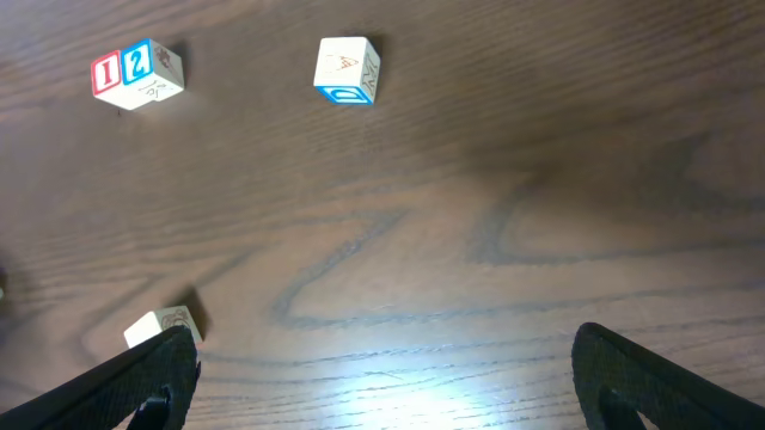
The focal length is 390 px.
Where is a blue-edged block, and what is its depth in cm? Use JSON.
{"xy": [348, 69], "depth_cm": 22.7}
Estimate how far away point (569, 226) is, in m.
0.207
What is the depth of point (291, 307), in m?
0.254
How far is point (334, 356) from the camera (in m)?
0.242
